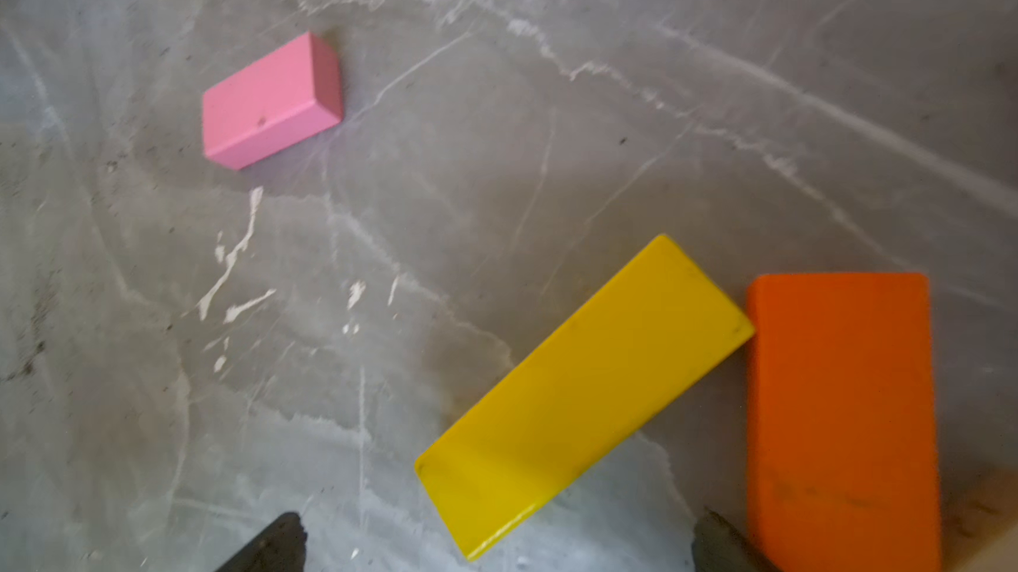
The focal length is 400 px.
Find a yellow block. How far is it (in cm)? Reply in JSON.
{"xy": [582, 396], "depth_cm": 9.3}
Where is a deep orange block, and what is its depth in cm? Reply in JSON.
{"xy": [841, 418], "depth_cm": 8.0}
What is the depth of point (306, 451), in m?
0.151
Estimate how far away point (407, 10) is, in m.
0.155
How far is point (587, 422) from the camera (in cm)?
9.2
